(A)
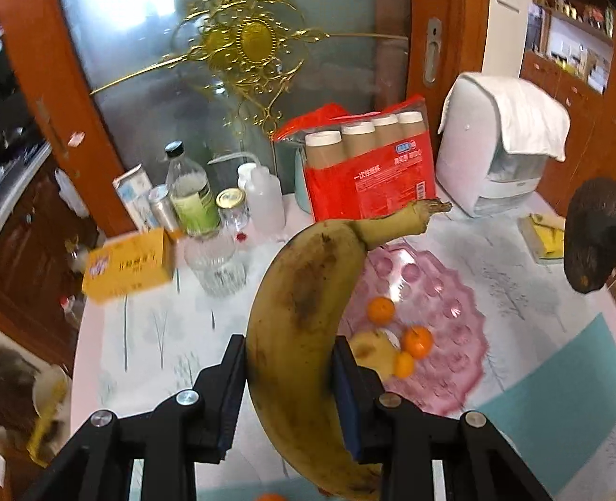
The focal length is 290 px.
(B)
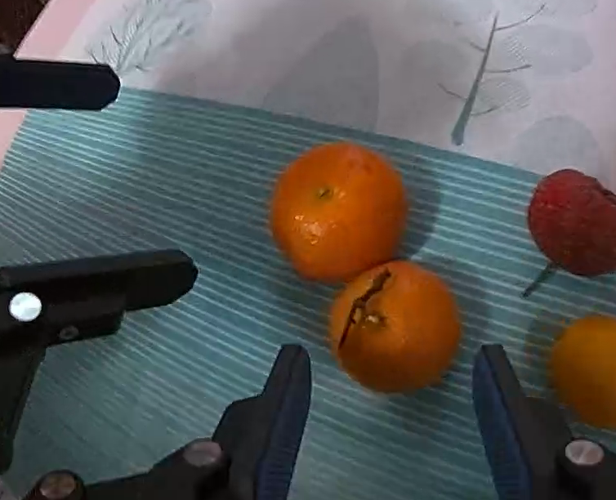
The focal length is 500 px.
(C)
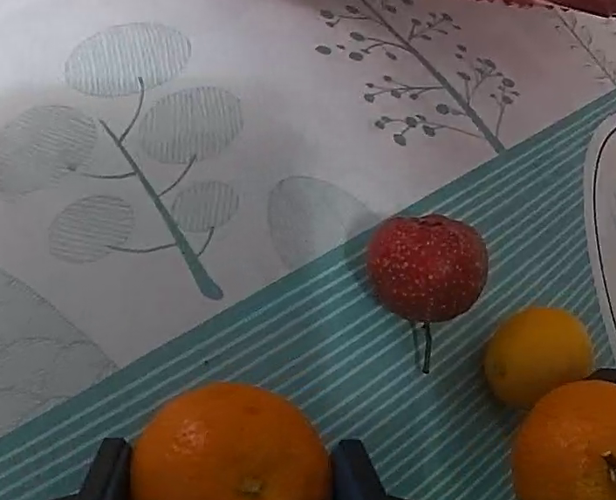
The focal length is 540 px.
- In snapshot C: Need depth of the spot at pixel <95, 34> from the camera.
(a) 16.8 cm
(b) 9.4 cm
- a
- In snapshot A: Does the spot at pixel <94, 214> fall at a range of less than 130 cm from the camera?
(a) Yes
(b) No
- a
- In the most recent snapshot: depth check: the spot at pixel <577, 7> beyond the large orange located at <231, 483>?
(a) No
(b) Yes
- b
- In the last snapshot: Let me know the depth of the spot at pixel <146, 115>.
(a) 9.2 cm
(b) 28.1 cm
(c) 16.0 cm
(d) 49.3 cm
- c
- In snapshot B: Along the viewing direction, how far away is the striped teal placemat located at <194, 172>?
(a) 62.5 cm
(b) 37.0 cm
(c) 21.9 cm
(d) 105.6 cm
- c
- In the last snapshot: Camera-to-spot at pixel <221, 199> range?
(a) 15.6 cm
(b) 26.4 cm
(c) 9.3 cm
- a
